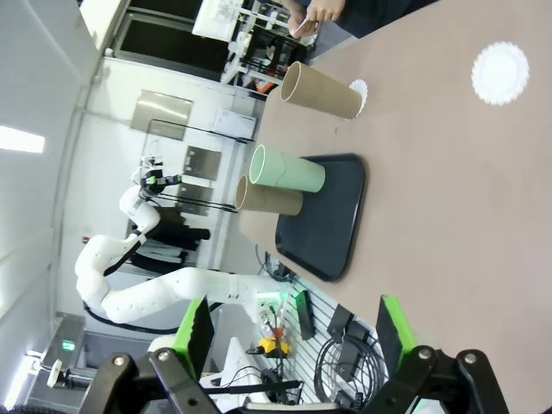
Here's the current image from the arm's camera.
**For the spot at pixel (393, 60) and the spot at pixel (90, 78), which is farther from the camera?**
The spot at pixel (90, 78) is further away.

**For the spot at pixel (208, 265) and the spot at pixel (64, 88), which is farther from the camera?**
The spot at pixel (208, 265) is further away.

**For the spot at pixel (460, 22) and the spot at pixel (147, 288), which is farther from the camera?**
The spot at pixel (147, 288) is further away.

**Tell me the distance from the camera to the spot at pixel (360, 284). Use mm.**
I'd say 538mm.

